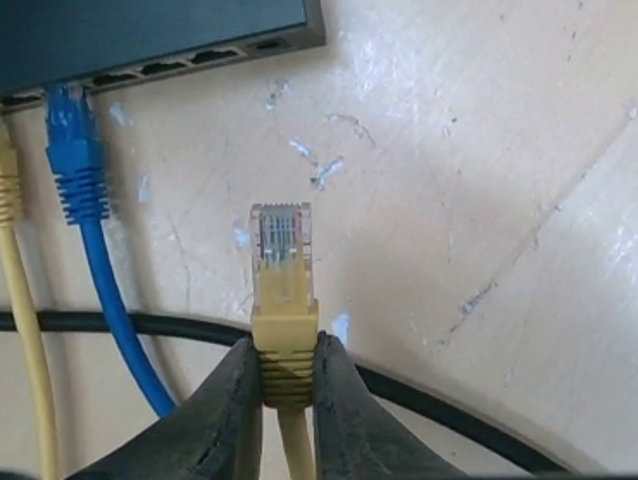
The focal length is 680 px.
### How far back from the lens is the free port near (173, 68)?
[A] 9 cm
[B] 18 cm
B

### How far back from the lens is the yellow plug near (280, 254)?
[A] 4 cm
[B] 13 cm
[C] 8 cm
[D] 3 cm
B

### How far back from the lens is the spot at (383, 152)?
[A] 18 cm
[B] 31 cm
A

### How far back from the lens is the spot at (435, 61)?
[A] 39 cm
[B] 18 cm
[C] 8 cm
B

